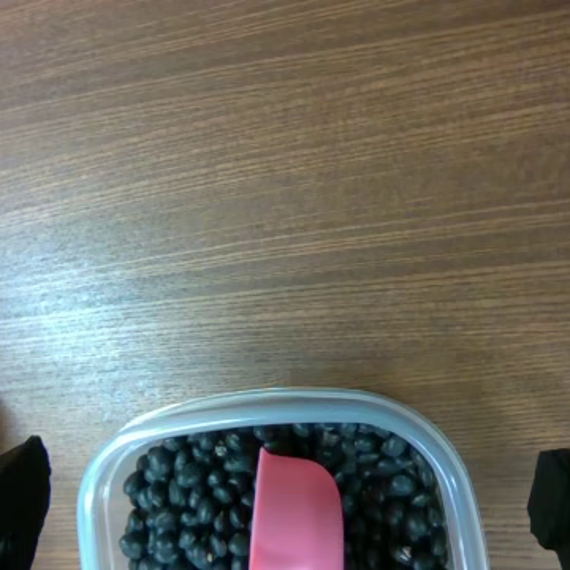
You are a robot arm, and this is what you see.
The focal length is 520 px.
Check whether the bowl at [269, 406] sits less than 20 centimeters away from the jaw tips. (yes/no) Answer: Yes
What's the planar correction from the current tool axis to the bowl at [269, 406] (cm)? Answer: 1.2 left, 5.4 down
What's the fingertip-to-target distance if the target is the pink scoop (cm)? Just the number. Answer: 11.0
